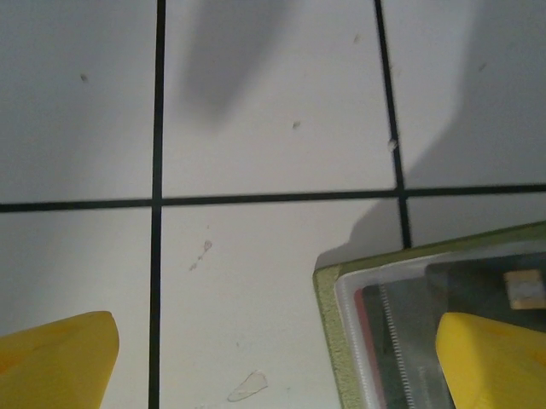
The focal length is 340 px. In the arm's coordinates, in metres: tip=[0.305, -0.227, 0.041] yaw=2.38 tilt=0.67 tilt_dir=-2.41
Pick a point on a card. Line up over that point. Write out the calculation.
Card: pixel (407, 329)
Where the gripper would land: (269, 315)
Gap right in the picture: about 0.048 m
Gap up in the picture: about -0.004 m
Picture right, in the arm's axes = (cos(yaw), sin(yaw)) = (cos(2.38), sin(2.38)) = (-0.724, 0.690)
Picture up, in the arm's axes = (-sin(yaw), cos(yaw)) = (-0.690, -0.724)
Move = gap right * picture right + gap up * picture up = 0.048 * (-0.724, 0.690) + (-0.004) * (-0.690, -0.724) = (-0.032, 0.036) m
Target = tip + move = (0.305, -0.227) + (-0.032, 0.036) = (0.273, -0.191) m
Distance to move = sqrt((-0.032)^2 + 0.036^2) = 0.048 m
Lined up before the move (within 0.02 m)? 0.048 >= 0.02, so no
